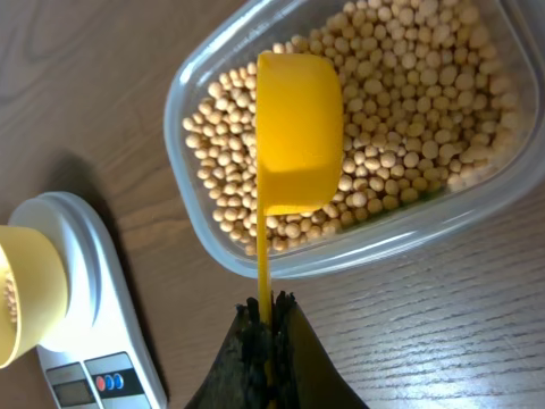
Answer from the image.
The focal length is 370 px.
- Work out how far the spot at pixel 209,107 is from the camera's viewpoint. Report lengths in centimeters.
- Its depth is about 18.7 centimeters.
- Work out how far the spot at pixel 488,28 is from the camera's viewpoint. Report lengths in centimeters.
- Its depth is about 14.6 centimeters.
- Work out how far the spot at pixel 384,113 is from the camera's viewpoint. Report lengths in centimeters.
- Its depth is about 17.1 centimeters.
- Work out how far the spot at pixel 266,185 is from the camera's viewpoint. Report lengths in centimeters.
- Its depth is about 12.0 centimeters.
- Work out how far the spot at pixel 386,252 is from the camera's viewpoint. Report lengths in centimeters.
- Its depth is about 14.6 centimeters.
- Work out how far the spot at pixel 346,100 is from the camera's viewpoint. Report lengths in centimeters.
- Its depth is about 17.3 centimeters.
